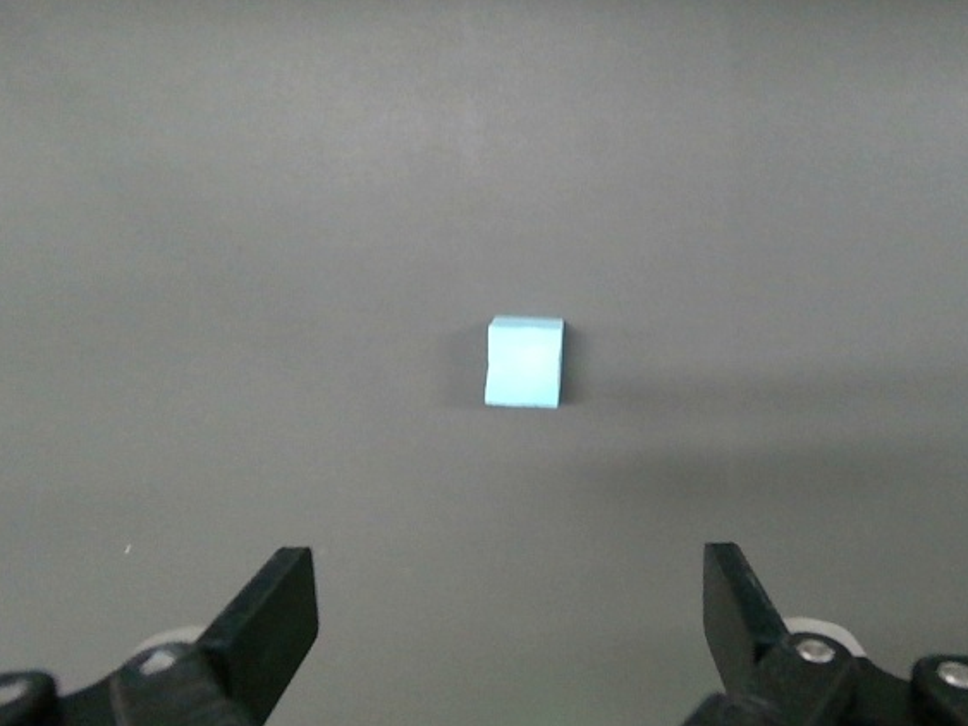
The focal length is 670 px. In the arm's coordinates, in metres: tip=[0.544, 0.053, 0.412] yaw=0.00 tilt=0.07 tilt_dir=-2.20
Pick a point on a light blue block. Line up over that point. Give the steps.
Light blue block: at (523, 344)
Where the gripper would land: (559, 349)
Gap right in the image ≈ -0.028 m
Gap up in the image ≈ 0.004 m
Image right, in the arm's axes = (cos(yaw), sin(yaw)) = (cos(0.00), sin(0.00)) = (1.000, 0.000)
Image up, in the arm's axes = (-sin(yaw), cos(yaw)) = (0.000, 1.000)
Move = gap right × image right + gap up × image up = -0.028 × (1.000, 0.000) + 0.004 × (0.000, 1.000) = (-0.028, 0.004) m
Target = tip + move = (0.544, 0.053) + (-0.028, 0.004) = (0.516, 0.057) m
Length of the move = √((-0.028)² + 0.004²) = 0.028 m
Lined up before the move (within 0.02 m)? 0.028 ≥ 0.02, so no
